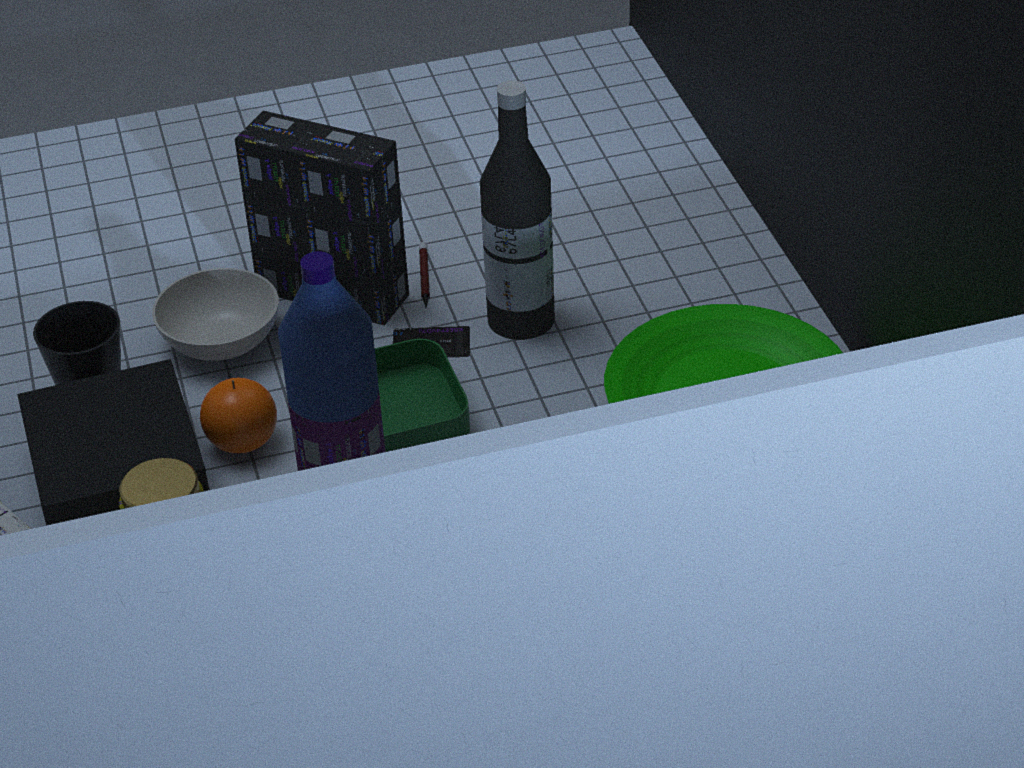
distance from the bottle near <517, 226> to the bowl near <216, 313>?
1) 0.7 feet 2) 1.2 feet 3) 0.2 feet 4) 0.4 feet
2
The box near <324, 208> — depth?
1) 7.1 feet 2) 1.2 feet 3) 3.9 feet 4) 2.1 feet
1
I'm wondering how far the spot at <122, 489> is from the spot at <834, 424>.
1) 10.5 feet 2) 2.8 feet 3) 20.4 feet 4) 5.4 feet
2
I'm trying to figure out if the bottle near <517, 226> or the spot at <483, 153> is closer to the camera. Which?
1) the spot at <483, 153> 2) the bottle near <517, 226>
2
